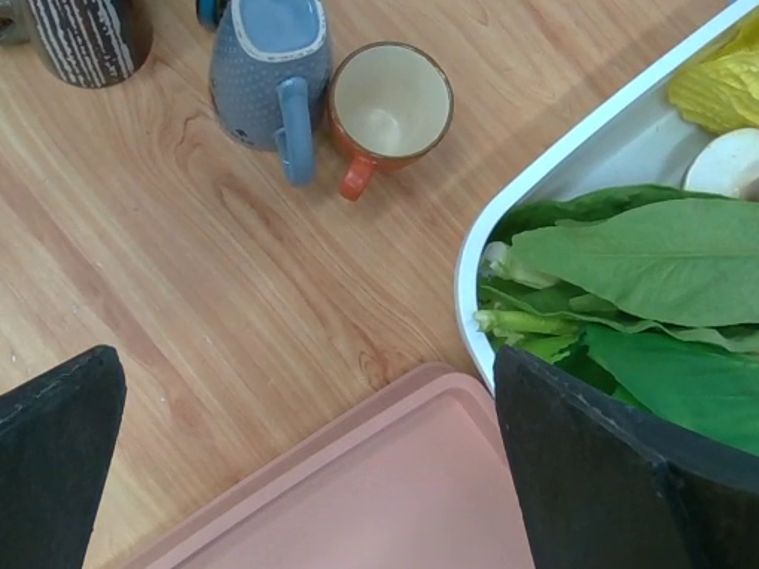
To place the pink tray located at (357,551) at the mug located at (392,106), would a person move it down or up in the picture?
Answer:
up
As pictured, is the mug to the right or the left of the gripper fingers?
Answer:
right
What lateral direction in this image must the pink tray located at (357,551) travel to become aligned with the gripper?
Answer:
left
